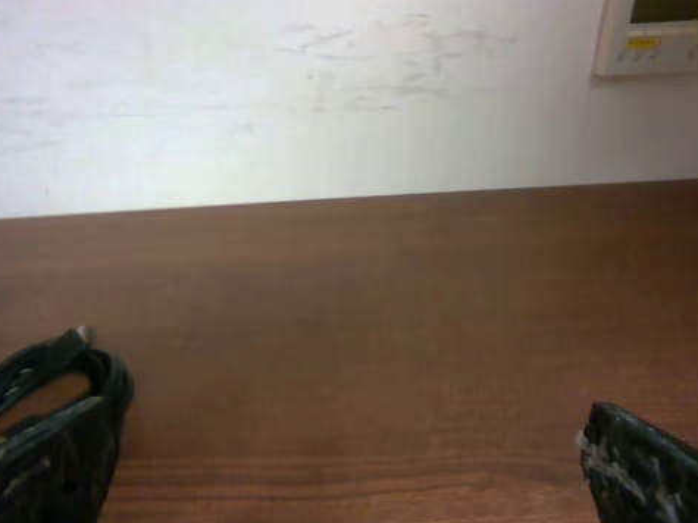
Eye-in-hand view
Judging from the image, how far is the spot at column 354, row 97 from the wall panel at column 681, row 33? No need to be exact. 0.38 m.
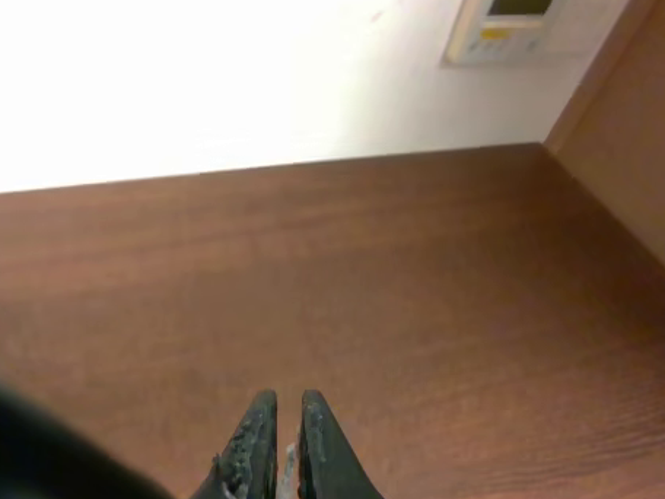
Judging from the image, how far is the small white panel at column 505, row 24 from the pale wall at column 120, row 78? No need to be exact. 0.42 m.
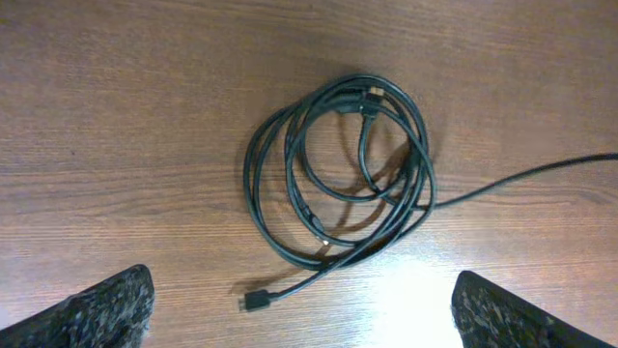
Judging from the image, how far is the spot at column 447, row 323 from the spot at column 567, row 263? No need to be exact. 0.18 m.
